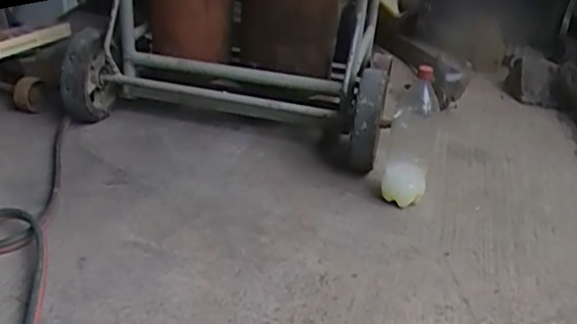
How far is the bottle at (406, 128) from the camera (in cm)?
125.8
